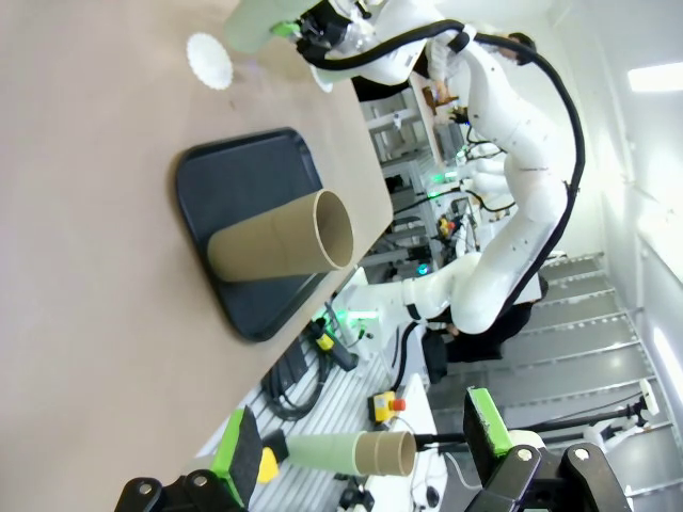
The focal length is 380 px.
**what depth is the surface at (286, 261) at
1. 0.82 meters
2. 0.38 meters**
2.

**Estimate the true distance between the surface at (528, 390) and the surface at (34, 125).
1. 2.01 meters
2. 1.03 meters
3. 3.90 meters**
3.

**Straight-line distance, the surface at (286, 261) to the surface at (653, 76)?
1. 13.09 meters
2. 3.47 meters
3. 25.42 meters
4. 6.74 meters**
2.

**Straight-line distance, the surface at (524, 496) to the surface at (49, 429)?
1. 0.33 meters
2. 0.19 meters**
1.

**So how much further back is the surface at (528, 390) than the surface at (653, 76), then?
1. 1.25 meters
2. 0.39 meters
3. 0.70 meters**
1.

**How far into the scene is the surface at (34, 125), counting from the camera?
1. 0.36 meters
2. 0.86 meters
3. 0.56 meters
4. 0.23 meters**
4.

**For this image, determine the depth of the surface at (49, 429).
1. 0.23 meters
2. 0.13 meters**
1.

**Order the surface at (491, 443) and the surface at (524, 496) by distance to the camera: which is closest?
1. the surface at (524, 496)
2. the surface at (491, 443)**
1.

